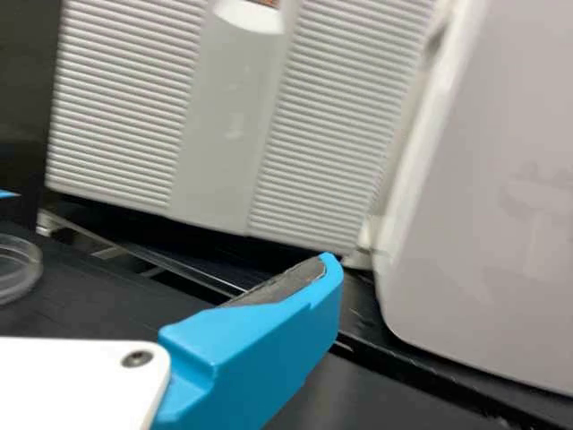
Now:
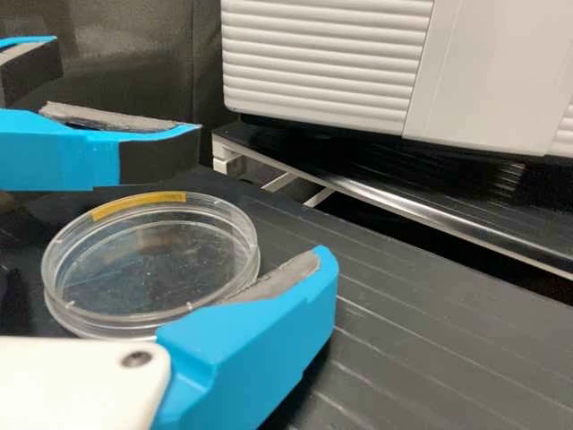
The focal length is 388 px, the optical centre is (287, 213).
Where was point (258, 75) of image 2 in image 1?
[77, 172]
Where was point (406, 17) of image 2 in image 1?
[167, 153]
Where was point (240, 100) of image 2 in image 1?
[62, 186]
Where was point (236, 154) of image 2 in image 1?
[60, 225]
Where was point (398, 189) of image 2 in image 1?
[168, 253]
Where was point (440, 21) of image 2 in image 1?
[184, 158]
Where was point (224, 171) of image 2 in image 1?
[45, 235]
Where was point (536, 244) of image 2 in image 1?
[235, 285]
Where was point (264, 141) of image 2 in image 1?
[84, 218]
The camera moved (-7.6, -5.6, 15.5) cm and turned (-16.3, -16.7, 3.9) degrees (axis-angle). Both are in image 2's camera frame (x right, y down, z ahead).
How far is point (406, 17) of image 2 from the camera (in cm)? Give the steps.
In image 1: (167, 153)
Lens distortion: small
With the camera's turn undone = (167, 153) rotated by (16.3, 16.7, -3.9) degrees = (272, 42)
Disparity in x = 272 − 406 = -134 px
Pixels from centre = 272 − 287 = -15 px
Depth = (focal length × move right − pixels from centre × move ahead) ÷ disparity = (388 × (-7.6) − (-15) × 15.5) ÷ (-134) = (-2948.8 − (-232.5)) ÷ (-134) = -2716.3 ÷ (-134) = 20.3 cm
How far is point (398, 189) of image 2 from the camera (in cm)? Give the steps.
In image 1: (168, 253)
Lens distortion: small
With the camera's turn undone = (168, 253) rotated by (16.3, 16.7, -3.9) degrees = (284, 146)
Disparity in x = 284 − 398 = -114 px
Pixels from centre = 284 − 287 = -3 px
Depth = (focal length × move right − pixels from centre × move ahead) ÷ disparity = (388 × (-7.6) − (-3) × 15.5) ÷ (-114) = (-2948.8 − (-46.5)) ÷ (-114) = -2902.3 ÷ (-114) = 25.5 cm
